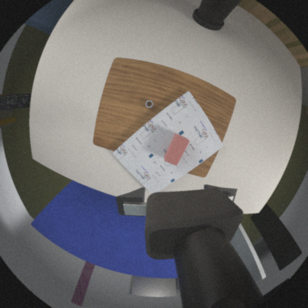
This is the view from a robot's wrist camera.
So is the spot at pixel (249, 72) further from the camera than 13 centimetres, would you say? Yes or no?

Yes

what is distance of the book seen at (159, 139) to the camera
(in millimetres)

Its depth is about 248 millimetres.

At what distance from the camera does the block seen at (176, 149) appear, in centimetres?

The camera is 22.7 centimetres from the block seen at (176, 149).

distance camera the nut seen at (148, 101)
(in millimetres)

About 224 millimetres.

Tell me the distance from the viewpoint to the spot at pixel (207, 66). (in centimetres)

Roughly 19.3 centimetres from the viewpoint.

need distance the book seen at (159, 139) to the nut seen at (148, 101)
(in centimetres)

I get 8.4 centimetres.

